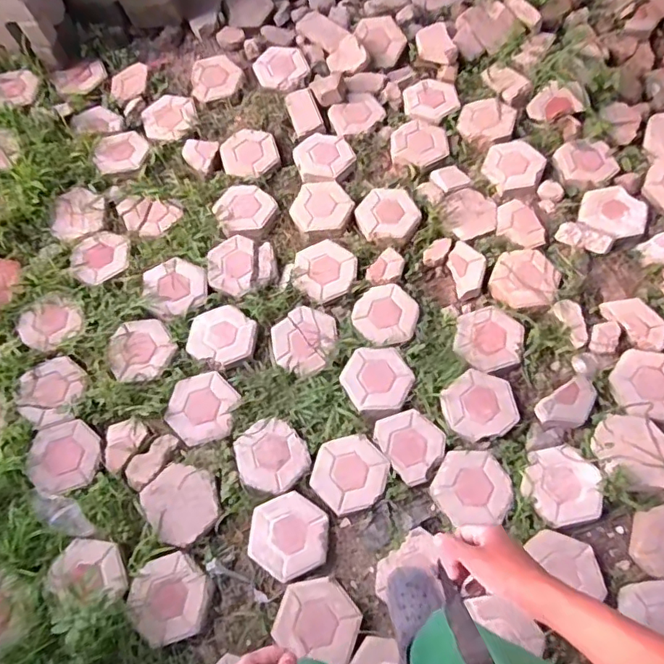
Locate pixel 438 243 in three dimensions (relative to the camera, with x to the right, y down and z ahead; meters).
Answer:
(0.342, -0.284, 1.722)

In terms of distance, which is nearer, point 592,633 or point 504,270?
point 592,633

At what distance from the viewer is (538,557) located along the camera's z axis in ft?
4.311

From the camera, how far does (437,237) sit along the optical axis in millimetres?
1737

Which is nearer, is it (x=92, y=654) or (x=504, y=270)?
(x=92, y=654)

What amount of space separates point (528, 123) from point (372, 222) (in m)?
0.658

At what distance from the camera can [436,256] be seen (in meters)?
1.711

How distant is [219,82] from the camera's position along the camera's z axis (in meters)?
1.888

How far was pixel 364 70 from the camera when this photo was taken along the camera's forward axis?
1.969 meters

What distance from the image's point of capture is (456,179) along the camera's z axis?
1826 millimetres

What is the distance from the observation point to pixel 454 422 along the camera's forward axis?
1.504 m

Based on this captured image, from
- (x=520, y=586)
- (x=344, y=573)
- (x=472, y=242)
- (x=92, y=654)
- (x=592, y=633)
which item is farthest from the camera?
(x=472, y=242)

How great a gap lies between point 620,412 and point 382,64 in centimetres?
144.1

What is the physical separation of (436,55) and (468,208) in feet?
2.084

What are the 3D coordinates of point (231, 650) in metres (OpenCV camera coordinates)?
(-0.244, 0.774, 1.298)

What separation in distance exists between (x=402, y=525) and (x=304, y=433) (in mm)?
361

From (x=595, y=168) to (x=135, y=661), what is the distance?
75.69 inches

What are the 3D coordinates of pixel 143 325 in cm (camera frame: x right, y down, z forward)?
(-56.6, -1.9, 160.6)

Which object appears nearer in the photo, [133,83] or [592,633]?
[592,633]

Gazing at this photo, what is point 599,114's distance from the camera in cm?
181.2

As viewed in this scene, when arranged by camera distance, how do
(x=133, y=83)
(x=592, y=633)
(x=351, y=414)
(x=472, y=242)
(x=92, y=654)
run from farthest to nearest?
1. (x=133, y=83)
2. (x=472, y=242)
3. (x=351, y=414)
4. (x=92, y=654)
5. (x=592, y=633)

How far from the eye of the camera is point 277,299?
1.652 metres

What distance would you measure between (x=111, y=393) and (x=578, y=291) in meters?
1.419
